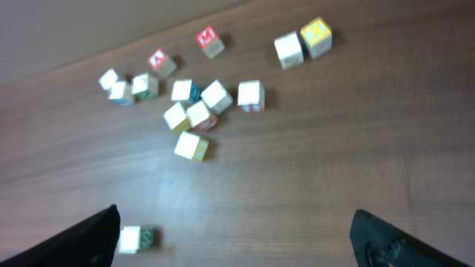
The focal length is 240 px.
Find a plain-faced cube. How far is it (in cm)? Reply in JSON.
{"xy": [286, 43], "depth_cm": 32.2}
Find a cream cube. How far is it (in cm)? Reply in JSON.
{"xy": [217, 97], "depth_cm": 33.8}
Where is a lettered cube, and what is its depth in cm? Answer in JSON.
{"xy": [315, 32], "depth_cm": 31.2}
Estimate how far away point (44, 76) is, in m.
0.55
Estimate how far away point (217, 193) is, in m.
0.33
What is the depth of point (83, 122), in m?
0.47
